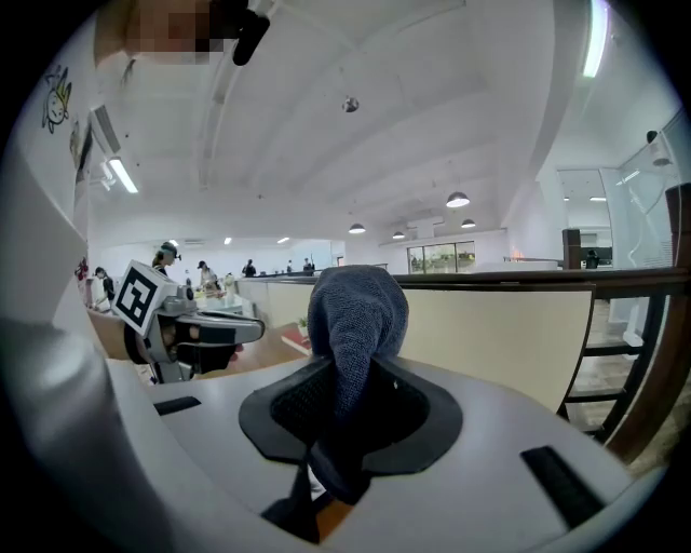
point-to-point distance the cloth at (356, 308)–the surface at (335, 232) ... 19 ft.
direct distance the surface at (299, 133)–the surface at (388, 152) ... 6 ft.
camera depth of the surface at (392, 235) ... 21 ft.
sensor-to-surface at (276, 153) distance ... 9 ft.
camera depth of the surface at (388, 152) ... 10 ft.
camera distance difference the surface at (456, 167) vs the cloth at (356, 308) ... 10 ft.
